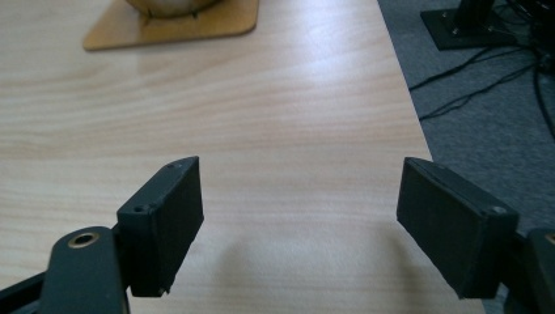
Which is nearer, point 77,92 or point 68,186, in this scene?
point 68,186

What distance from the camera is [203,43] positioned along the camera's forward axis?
8.14 inches

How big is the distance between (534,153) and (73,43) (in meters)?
1.133

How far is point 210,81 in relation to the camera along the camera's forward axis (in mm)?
181

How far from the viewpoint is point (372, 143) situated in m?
0.138

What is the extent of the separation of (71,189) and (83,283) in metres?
0.115

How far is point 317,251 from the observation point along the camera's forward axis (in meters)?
0.111

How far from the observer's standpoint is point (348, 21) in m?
0.202

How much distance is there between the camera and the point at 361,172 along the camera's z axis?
130 mm

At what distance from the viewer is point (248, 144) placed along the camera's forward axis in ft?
0.482

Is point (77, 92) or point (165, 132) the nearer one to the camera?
point (165, 132)

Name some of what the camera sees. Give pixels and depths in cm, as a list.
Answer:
- mat [177, 22]: 22.2 cm

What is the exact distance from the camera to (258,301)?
0.339 feet

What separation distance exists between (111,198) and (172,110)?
6.0 centimetres

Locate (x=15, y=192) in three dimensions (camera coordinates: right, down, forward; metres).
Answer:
(-0.136, 0.018, 0.146)

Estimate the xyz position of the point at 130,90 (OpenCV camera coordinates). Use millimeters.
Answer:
(-95, -44, 185)

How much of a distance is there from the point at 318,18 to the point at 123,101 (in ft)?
0.483

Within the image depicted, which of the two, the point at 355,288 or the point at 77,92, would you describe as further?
the point at 77,92
